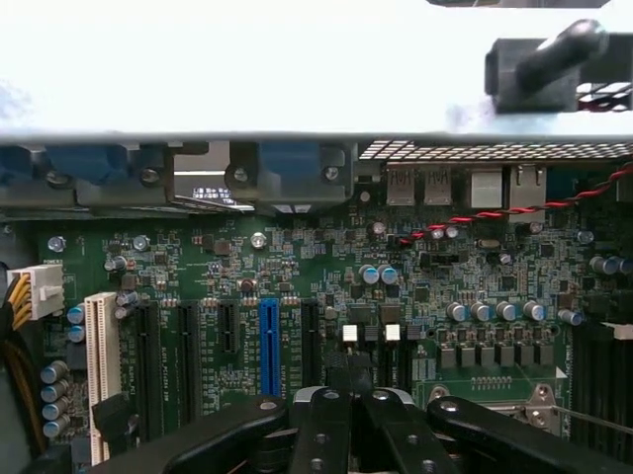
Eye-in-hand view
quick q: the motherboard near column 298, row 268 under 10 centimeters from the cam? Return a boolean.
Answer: false
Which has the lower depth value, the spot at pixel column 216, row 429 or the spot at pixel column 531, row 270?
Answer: the spot at pixel column 216, row 429
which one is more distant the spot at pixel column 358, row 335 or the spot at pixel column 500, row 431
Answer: the spot at pixel column 358, row 335
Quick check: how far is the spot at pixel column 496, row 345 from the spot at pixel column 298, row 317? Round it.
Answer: 10 centimeters
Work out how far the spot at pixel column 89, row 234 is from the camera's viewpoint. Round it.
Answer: 19 centimeters
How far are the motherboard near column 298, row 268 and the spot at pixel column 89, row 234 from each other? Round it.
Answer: 11 centimeters
